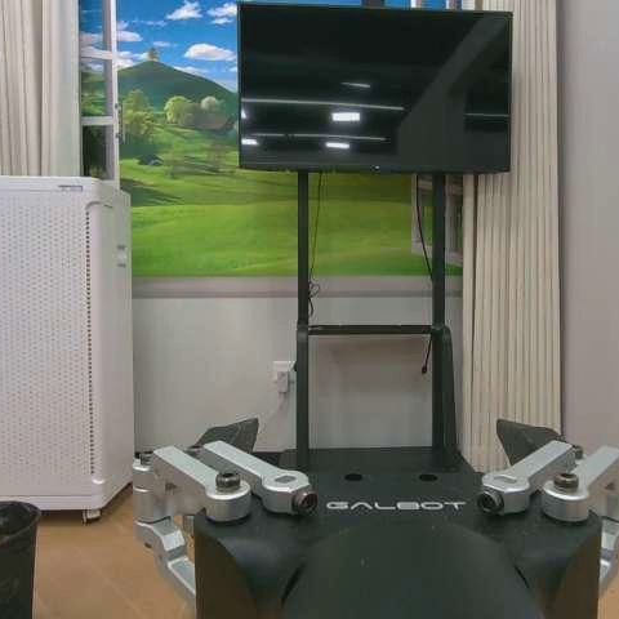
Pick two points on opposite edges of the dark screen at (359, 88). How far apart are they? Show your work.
Actual span ~ 95.7 cm
Edges: (238, 86), (509, 92)
Apparent span = sqrt((509 - 238)**2 + (92 - 86)**2) = 271 px
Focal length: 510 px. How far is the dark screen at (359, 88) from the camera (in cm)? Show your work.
Distance from the camera = focal length * actual span / apparent span = 510 * 95.7 / 271 = 180.1 cm
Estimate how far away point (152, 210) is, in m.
2.009
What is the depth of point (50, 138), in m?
1.831
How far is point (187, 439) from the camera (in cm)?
207.3
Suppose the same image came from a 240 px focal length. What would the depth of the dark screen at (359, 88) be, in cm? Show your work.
Distance from the camera = focal length * actual span / apparent span = 240 * 95.7 / 271 = 84.8 cm
